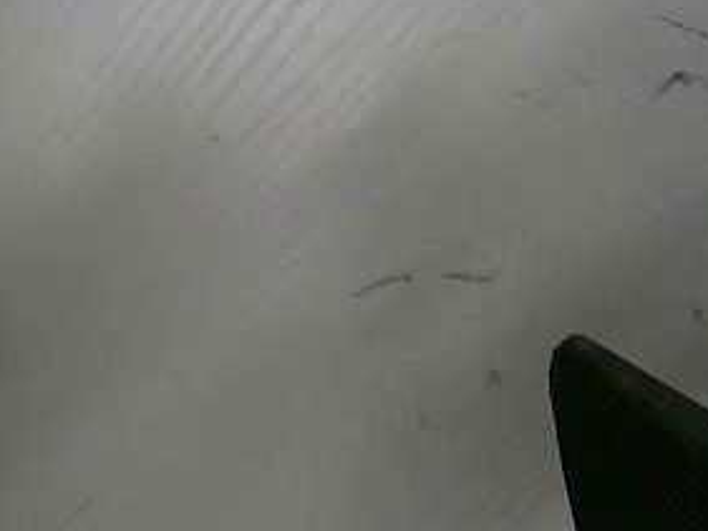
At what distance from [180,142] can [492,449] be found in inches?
4.46

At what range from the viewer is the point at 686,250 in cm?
23.4

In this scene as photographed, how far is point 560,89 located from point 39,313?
15.5 centimetres

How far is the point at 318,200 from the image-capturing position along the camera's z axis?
25.2 centimetres

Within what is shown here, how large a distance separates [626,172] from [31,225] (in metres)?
0.159

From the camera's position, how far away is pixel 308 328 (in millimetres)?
259

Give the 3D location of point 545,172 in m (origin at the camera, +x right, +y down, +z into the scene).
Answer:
(0.045, -0.022, 0.238)

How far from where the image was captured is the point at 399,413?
0.258 meters

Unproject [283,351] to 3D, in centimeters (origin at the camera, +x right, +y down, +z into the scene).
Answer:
(-1.9, 2.3, 26.2)

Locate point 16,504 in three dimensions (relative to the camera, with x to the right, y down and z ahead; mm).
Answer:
(-101, 72, 292)

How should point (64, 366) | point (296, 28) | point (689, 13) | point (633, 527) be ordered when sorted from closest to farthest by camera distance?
point (633, 527)
point (689, 13)
point (296, 28)
point (64, 366)

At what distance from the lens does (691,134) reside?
0.229 metres

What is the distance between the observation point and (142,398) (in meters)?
0.275

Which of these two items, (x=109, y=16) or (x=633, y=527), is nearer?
(x=633, y=527)

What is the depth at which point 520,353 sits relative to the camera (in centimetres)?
24.8

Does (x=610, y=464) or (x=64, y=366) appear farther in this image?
(x=64, y=366)

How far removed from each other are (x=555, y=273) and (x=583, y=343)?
0.321ft

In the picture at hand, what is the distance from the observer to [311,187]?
0.826 feet

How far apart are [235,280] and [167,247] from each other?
0.068 ft

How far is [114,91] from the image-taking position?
0.850ft

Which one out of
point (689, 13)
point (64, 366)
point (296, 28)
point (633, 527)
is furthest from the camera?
point (64, 366)

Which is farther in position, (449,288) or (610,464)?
(449,288)

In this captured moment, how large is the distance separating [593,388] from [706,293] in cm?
11.6
